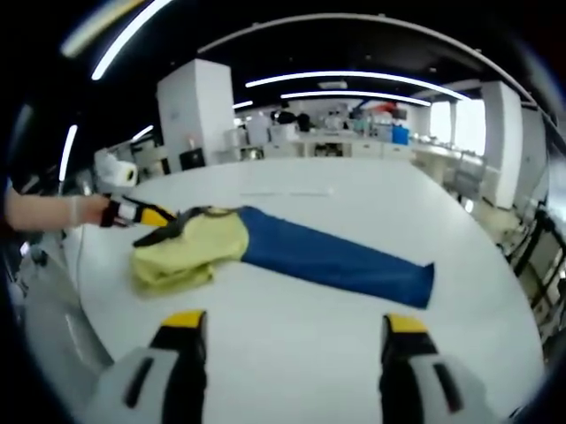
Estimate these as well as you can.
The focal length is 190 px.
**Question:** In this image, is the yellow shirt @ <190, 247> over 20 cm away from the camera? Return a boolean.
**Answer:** True

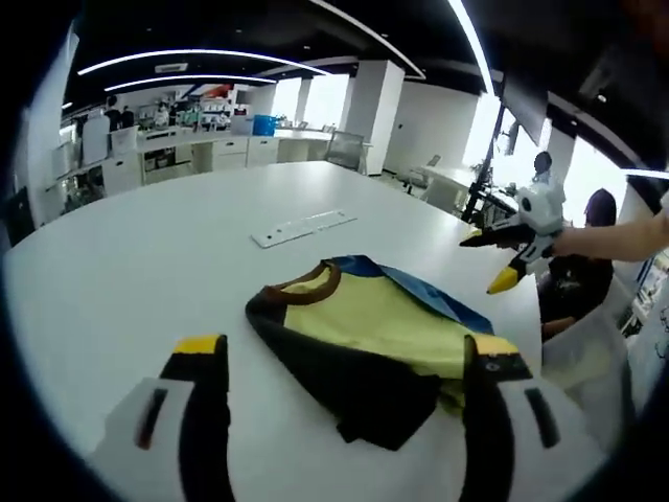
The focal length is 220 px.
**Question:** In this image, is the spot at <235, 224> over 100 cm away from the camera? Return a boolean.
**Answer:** False

